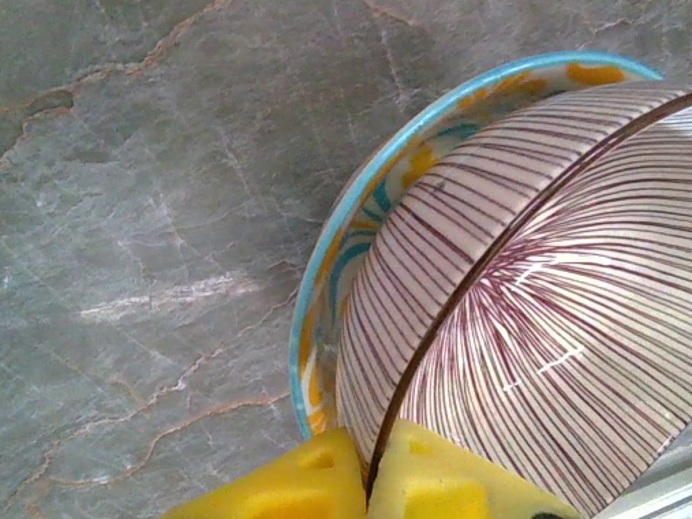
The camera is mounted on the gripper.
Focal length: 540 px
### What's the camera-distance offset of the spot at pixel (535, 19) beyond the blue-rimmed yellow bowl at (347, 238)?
about 4.9 centimetres

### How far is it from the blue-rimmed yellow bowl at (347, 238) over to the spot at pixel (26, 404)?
about 11.0 centimetres

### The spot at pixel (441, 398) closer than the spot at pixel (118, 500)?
yes

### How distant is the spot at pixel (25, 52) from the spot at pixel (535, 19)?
about 13.4 centimetres

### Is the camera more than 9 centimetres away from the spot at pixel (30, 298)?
yes

